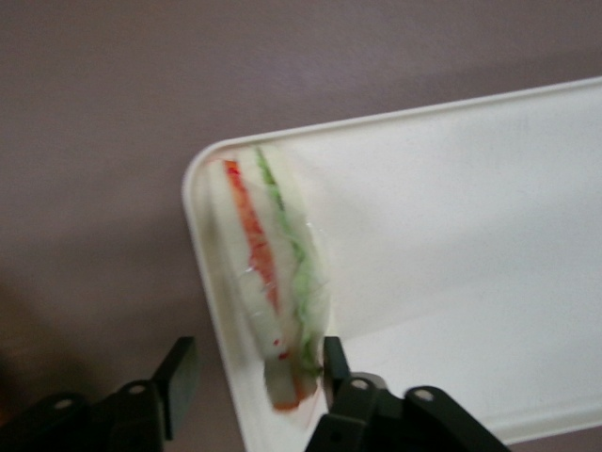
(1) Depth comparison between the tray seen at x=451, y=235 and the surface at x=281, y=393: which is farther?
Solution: It would be the tray seen at x=451, y=235.
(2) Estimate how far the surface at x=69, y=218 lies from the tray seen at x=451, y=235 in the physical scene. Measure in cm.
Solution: Roughly 26.1cm.
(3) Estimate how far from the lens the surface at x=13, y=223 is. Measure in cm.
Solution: Around 23.7cm.
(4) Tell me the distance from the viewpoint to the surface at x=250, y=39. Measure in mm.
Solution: 224mm or so.
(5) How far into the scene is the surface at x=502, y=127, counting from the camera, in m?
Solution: It's about 0.246m away.
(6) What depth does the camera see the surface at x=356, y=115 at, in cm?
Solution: About 23.8cm from the camera.
